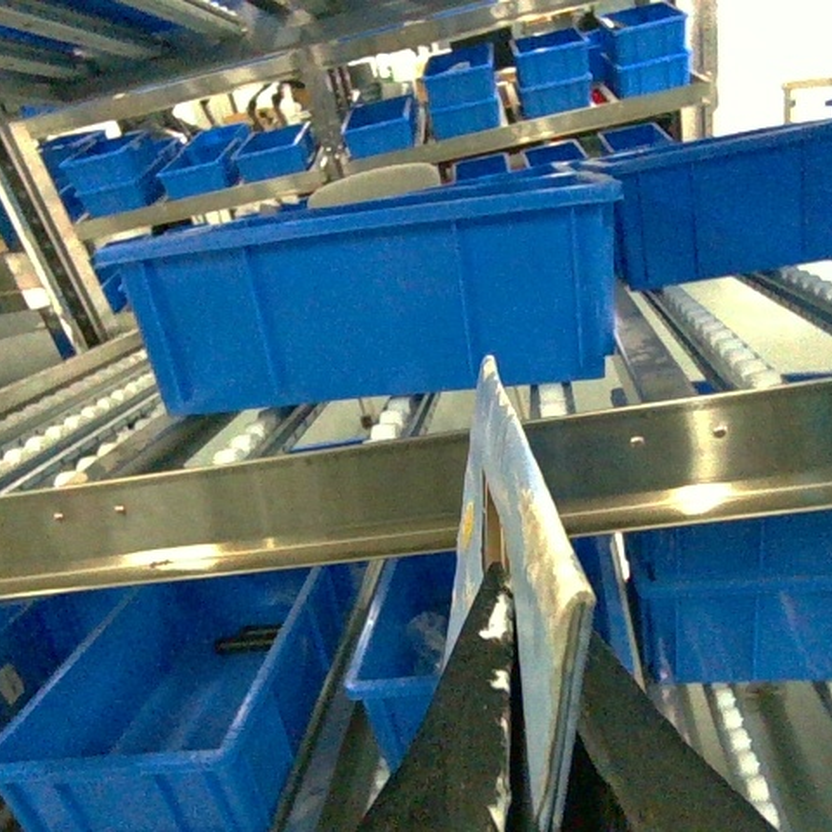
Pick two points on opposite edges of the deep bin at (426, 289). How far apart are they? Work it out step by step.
Physical size ≈ 44.3 cm
Opposite edges: (137, 316), (612, 272)
Size in pixels = √((612 − 137)² + (316 − 272)²) = 477 px
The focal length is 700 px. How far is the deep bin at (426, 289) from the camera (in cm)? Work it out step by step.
Distance from the camera = focal length × physical size ÷ size in pixels = 700 × 44.3 ÷ 477 = 65.0 cm
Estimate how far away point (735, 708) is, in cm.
94.7
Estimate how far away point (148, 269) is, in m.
0.64
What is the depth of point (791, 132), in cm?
83.1
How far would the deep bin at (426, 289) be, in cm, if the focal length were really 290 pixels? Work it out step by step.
Distance from the camera = focal length × physical size ÷ size in pixels = 290 × 44.3 ÷ 477 = 26.9 cm
